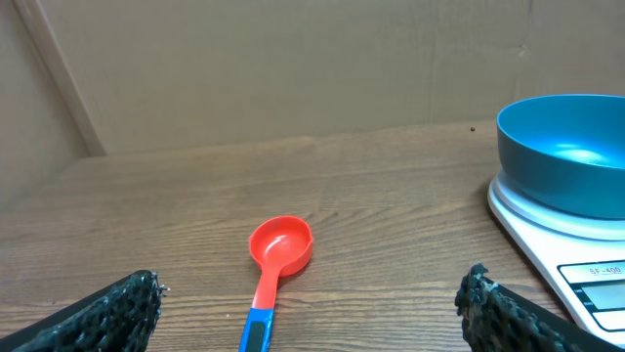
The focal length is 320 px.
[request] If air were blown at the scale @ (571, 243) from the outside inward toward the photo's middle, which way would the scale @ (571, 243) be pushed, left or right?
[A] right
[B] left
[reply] B
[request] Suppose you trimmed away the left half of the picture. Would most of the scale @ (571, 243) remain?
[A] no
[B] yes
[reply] B
